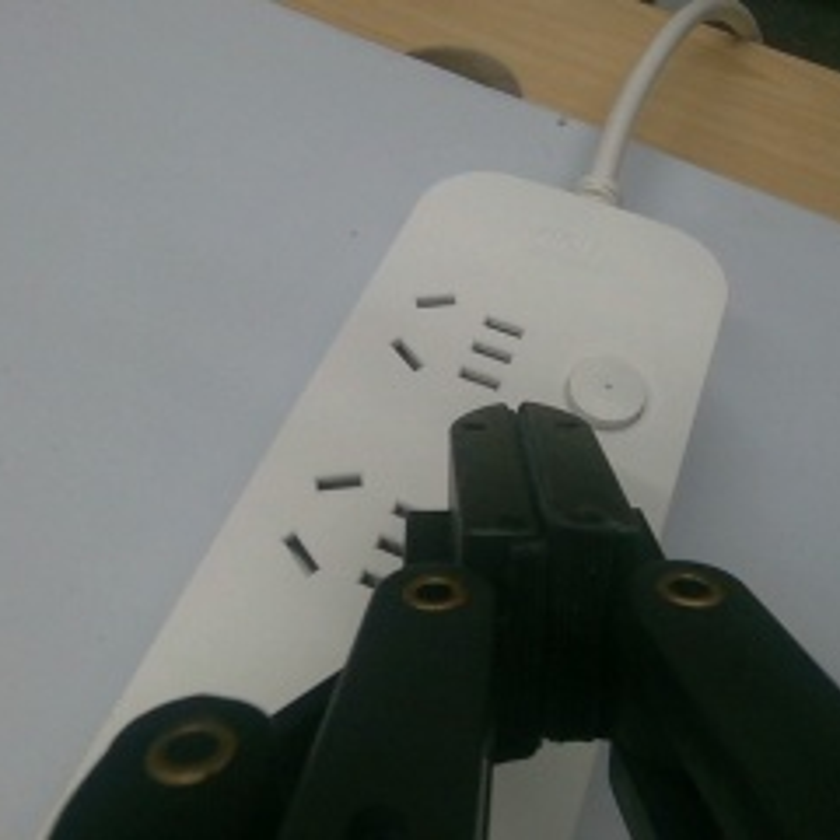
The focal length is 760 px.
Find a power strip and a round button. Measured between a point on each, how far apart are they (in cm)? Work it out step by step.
Power strip: pixel (547, 299), depth ≈ 14.4 cm
Round button: pixel (603, 390), depth ≈ 13.4 cm
Offset in the image plane ≈ 1.9 cm
Depth offset = 14.4 - 13.4 = 1.0 cm
Straight-line distance = √(offset in the image plane² + depth offset²) = √(1.9² + 1.0²) = 2.1 cm
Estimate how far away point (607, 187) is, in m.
0.172
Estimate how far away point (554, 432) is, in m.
0.094
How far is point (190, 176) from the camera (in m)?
0.198
